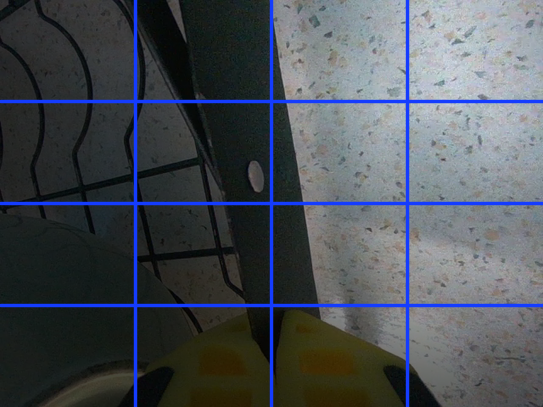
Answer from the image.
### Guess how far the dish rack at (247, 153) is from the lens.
83 mm

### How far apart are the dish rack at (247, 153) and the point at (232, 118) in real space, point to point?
9 mm

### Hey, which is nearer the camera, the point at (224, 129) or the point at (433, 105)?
the point at (224, 129)

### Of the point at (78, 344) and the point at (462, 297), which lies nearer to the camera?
the point at (78, 344)

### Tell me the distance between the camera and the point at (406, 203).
121 mm

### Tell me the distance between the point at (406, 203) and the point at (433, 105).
35 mm

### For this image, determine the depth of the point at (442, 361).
125 mm

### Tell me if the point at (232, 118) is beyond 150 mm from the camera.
no

